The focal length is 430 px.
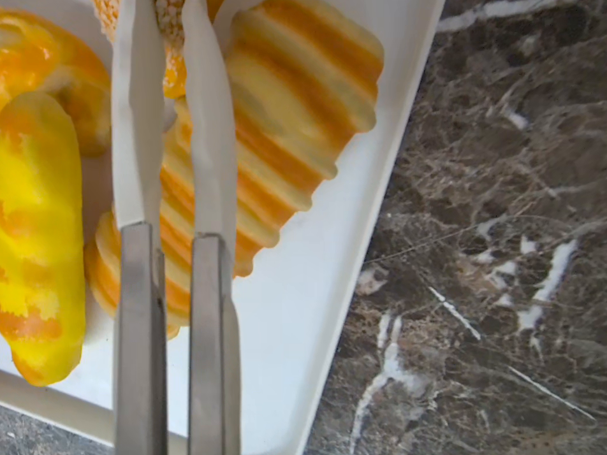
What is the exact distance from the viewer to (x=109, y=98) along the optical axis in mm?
172

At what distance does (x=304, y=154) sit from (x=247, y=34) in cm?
4.6

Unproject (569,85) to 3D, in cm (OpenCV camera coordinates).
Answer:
(9.6, -5.0, 20.4)

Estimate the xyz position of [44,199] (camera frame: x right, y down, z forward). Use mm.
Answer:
(-95, -10, 140)

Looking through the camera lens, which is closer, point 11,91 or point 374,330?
point 11,91

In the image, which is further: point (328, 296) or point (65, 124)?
point (328, 296)

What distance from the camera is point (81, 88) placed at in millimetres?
163

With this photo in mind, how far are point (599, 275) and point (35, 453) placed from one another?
0.953ft

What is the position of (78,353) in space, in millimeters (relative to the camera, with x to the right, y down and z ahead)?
(-103, 55, 176)

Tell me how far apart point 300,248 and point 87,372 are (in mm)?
130

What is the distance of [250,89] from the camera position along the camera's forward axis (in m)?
0.16

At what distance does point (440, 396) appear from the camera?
21.9cm

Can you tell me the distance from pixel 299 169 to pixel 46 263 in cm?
10.2

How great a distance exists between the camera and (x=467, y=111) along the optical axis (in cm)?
20.3

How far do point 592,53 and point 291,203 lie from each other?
12.5cm

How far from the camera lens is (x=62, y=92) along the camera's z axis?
6.26 inches

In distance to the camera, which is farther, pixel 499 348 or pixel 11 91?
pixel 499 348

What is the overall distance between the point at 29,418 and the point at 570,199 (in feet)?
0.93

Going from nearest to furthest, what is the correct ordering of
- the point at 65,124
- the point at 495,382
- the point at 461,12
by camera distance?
1. the point at 65,124
2. the point at 461,12
3. the point at 495,382

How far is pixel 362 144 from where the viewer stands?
7.77 inches

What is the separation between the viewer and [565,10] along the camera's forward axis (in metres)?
0.20

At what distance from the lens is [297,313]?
20.7 cm

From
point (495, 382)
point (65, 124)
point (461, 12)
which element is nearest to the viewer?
point (65, 124)
